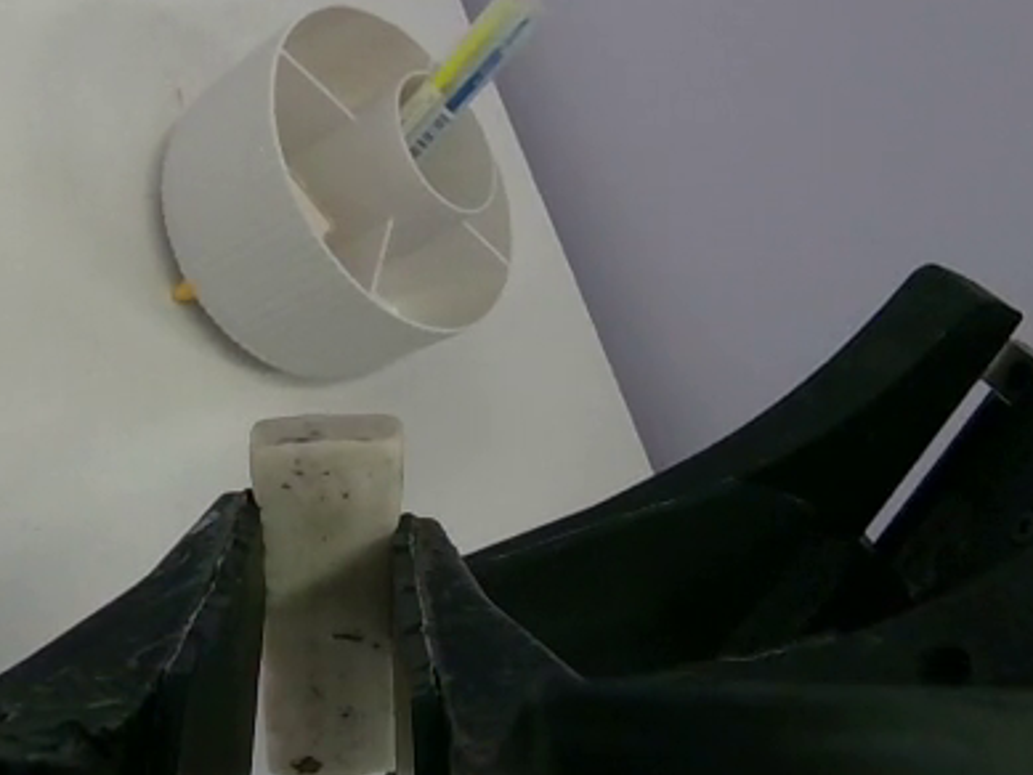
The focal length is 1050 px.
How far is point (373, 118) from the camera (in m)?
0.414
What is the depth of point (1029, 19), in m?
0.567
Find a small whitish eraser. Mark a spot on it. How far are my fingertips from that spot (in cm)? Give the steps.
Where the fingertips would meet: at (329, 532), depth ≈ 14.9 cm
Small whitish eraser: at (327, 471), depth ≈ 14.3 cm
Ahead = object depth - fingertip depth = 14.3 - 14.9 = -0.6 cm
Right of the fingertips ≈ 0.0 cm
Down from the fingertips ≈ -0.9 cm
Total distance = √(ahead² + right² + down²) = √((-0.6)² + 0.0² + (-0.9)²) = 1.1 cm
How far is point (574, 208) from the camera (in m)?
0.754
